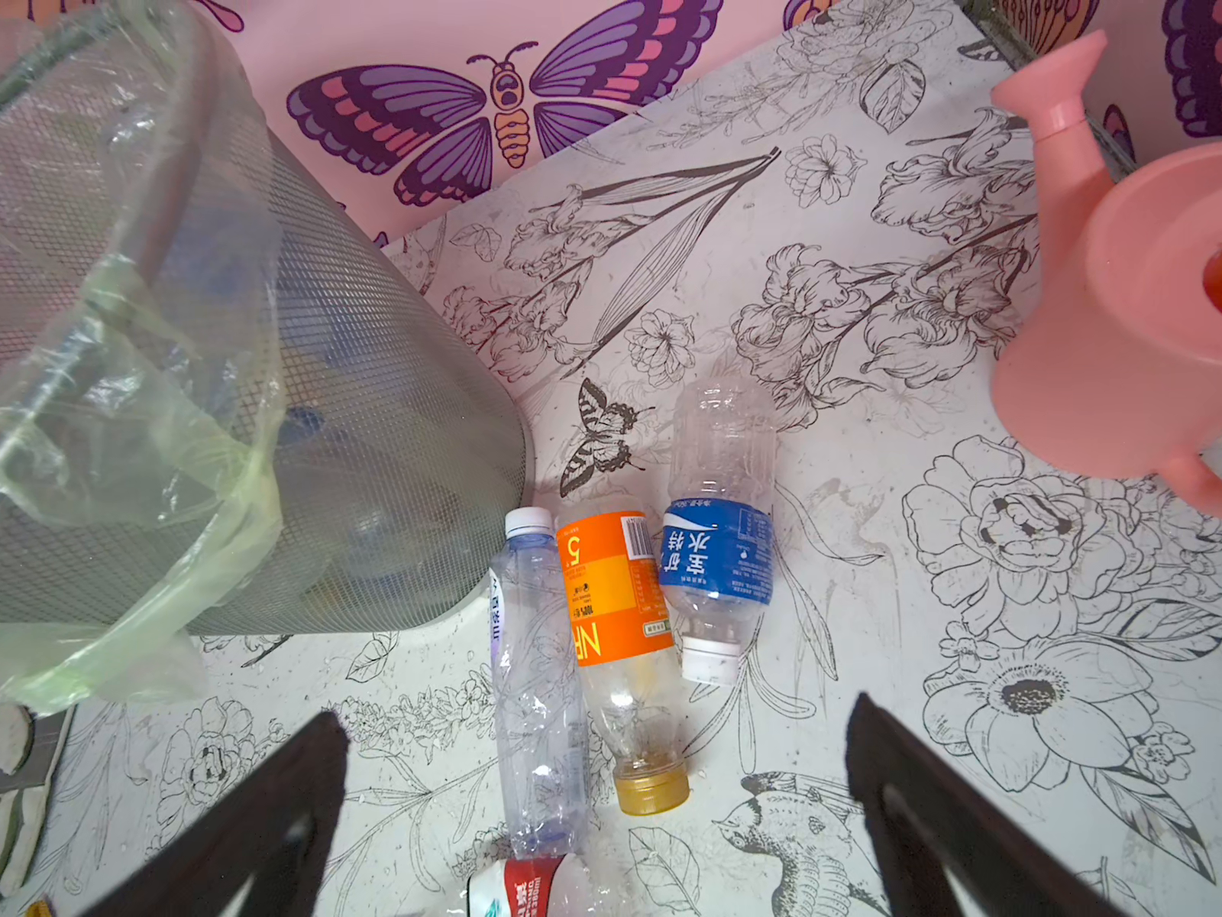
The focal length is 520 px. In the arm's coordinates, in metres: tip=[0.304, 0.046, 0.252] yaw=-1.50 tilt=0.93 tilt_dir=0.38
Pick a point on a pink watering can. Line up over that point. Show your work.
Pink watering can: pixel (1183, 319)
Spot straight below the gripper: (756, 708)
Offset right in the image ≈ 0.179 m
Offset up in the image ≈ 0.128 m
Image right, in the arm's axes = (cos(yaw), sin(yaw)) = (cos(-1.50), sin(-1.50)) = (0.071, -0.997)
Image up, in the arm's axes = (-sin(yaw), cos(yaw)) = (0.997, 0.071)
Move = offset right · image right + offset up · image up = 0.179 · (0.071, -0.997) + 0.128 · (0.997, 0.071) = (0.140, -0.169) m
New position = tip + move = (0.304, 0.046) + (0.140, -0.169) = (0.444, -0.123) m
Distance to move = √(0.140² + (-0.169)²) = 0.219 m
Lined up before the move (within 0.02 m)? 0.219 ≥ 0.02, so no
